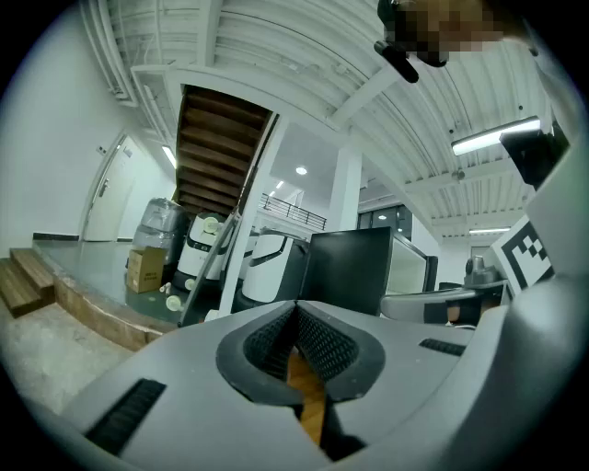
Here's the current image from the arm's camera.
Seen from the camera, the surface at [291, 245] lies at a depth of 6 feet.
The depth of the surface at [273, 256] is 5 feet.
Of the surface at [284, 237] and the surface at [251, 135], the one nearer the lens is the surface at [284, 237].
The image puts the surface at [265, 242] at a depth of 5 feet.
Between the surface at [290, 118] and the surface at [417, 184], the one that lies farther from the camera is the surface at [417, 184].
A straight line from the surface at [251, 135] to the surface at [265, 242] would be 6 feet long.
